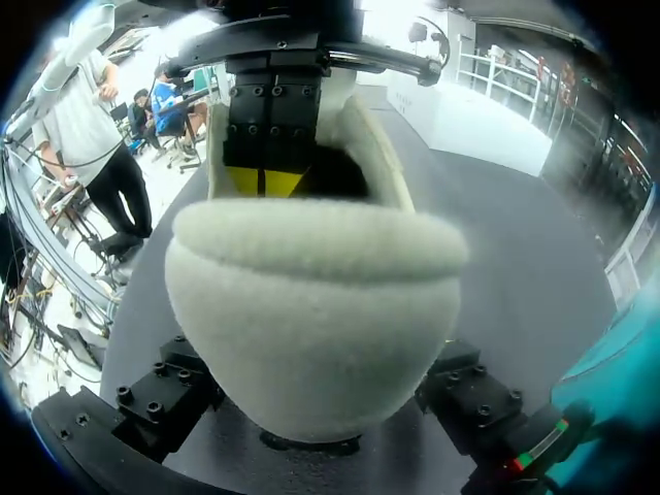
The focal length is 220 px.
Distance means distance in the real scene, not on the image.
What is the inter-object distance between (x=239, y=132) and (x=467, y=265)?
18.9 cm

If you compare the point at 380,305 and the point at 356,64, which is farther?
the point at 356,64

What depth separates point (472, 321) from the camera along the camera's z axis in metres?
0.124

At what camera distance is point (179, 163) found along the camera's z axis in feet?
6.526

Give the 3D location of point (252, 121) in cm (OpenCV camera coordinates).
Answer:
(-3.4, -6.2, 8.8)

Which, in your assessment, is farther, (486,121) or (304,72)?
(486,121)

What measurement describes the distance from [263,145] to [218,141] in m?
0.025

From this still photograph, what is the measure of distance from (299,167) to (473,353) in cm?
11.0

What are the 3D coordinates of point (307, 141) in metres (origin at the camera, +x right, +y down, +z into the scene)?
(-0.007, -0.050, 0.092)

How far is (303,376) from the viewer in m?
0.043

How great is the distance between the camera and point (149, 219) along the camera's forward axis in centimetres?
101.9

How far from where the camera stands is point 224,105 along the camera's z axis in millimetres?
86

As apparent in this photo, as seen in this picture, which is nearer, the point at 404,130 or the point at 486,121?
the point at 486,121

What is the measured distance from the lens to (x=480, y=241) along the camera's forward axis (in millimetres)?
170

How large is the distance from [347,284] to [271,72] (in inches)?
3.84

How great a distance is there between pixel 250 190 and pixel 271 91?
5.3cm

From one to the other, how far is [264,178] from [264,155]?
1.2 cm

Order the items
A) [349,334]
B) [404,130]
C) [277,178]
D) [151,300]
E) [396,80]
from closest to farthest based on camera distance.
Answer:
[349,334], [277,178], [151,300], [404,130], [396,80]

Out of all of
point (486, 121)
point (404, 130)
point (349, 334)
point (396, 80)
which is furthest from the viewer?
point (396, 80)

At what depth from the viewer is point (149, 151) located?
2665mm

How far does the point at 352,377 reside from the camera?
44mm

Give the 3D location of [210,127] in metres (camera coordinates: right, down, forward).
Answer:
(-0.056, -0.061, 0.086)

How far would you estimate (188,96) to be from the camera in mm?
1301
